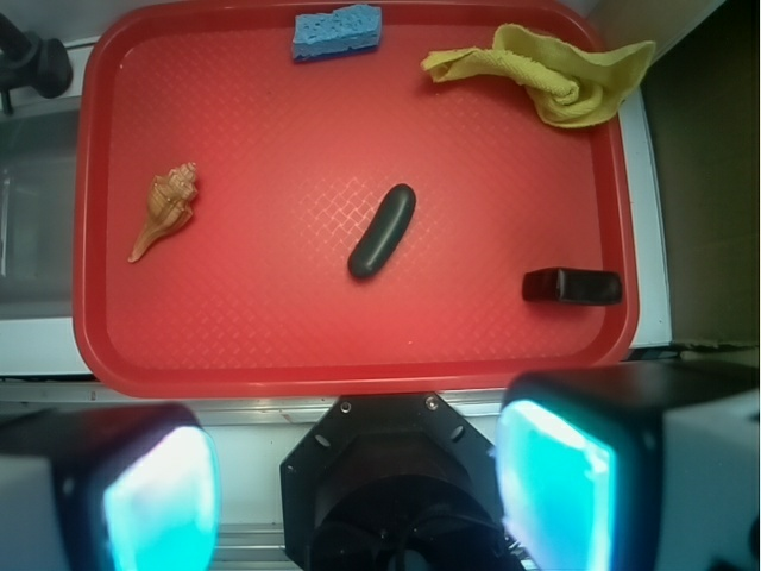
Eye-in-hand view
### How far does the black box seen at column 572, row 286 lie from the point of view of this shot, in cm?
approx. 24 cm

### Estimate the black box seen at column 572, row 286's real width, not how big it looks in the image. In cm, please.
approx. 2 cm

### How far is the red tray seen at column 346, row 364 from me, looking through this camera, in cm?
approx. 28 cm

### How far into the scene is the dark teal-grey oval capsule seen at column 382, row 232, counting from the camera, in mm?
approx. 267 mm

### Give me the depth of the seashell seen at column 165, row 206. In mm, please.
approx. 272 mm

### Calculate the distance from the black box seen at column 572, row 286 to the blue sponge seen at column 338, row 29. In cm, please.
approx. 24 cm

